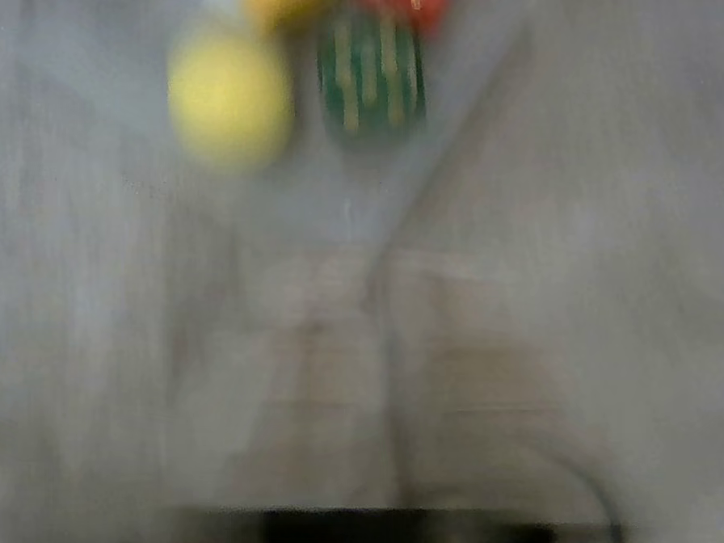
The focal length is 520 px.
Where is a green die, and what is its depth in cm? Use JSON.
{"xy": [369, 49], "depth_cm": 23.2}
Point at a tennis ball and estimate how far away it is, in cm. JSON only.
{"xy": [229, 82], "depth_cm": 24.3}
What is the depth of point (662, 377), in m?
0.317
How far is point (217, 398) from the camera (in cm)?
38.0
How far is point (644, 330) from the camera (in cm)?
31.0
